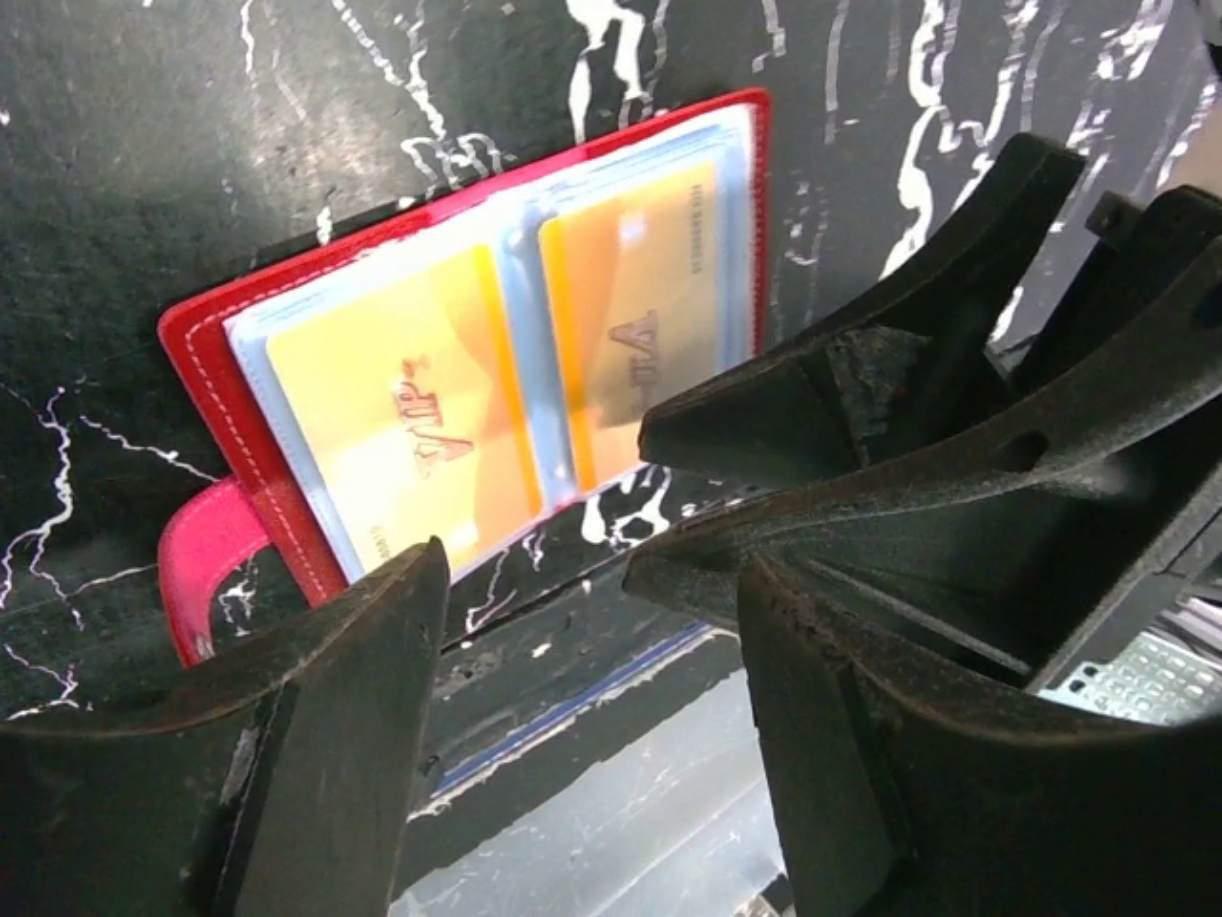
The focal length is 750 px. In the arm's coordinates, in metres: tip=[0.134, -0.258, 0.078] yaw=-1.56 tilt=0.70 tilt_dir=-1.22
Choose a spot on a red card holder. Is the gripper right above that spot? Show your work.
Red card holder: pixel (201, 373)
Spot straight below the gripper: (453, 433)
Error right in the picture ≈ -0.049 m
Error up in the picture ≈ 0.032 m
Picture right, in the arm's axes = (cos(yaw), sin(yaw)) = (cos(-1.56), sin(-1.56)) = (0.011, -1.000)
Picture up, in the arm's axes = (-sin(yaw), cos(yaw)) = (1.000, 0.011)
Move = error right * picture right + error up * picture up = -0.049 * (0.011, -1.000) + 0.032 * (1.000, 0.011) = (0.031, 0.049) m
New position = tip + move = (0.134, -0.258) + (0.031, 0.049) = (0.165, -0.209) m
Distance to move = sqrt(0.031^2 + 0.049^2) = 0.058 m
Lined up (within 0.02 m)? 0.058 >= 0.02, so no
